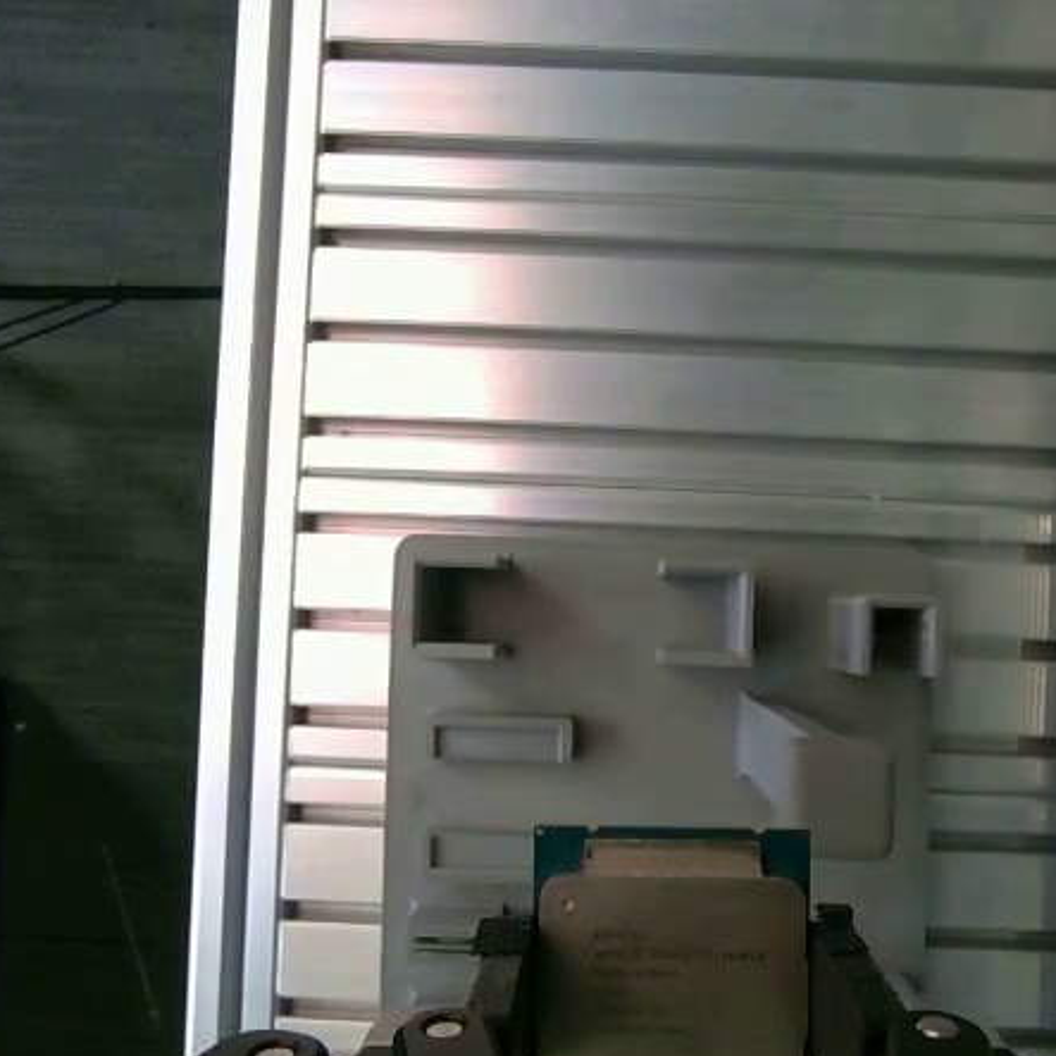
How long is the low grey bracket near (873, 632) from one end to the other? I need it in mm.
43
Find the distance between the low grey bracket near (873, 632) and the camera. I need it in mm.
373
